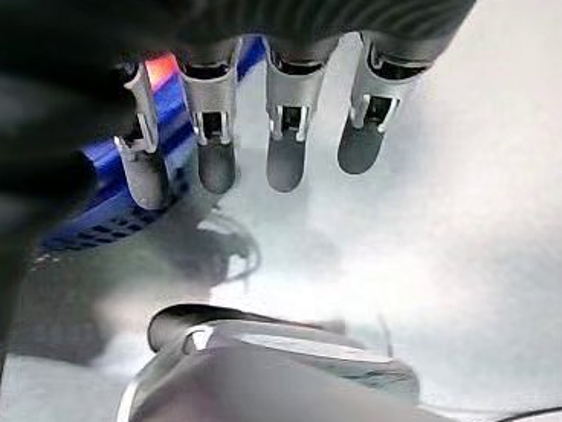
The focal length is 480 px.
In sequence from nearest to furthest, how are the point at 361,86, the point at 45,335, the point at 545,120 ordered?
1. the point at 361,86
2. the point at 45,335
3. the point at 545,120

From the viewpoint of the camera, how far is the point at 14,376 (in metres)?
0.508

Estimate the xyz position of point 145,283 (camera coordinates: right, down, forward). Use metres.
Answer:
(-0.159, 0.084, 0.549)

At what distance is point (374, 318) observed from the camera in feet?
1.868

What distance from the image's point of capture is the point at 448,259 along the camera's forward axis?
0.592 metres

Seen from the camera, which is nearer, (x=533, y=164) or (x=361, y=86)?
(x=361, y=86)

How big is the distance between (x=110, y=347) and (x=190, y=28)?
1.679 ft

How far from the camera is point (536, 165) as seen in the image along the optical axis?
24.67 inches

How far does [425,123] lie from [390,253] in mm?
163

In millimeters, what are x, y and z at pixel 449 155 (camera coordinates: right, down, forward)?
(201, -64, 619)

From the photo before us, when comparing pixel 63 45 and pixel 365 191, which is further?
pixel 365 191

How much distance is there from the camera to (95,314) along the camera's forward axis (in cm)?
53.3

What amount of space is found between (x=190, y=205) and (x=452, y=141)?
32.6cm

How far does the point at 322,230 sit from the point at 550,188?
27.9cm

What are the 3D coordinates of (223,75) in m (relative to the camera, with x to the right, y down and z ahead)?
(-0.017, -0.038, 0.147)

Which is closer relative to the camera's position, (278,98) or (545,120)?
(278,98)

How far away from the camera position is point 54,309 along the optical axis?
0.530 metres

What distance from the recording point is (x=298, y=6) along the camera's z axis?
83mm

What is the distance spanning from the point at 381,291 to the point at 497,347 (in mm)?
153

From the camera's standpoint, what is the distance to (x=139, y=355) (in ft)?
1.742

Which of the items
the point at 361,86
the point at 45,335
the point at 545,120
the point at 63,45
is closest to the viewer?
the point at 63,45

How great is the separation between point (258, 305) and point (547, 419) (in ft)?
1.208

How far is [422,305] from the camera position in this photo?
0.577 m
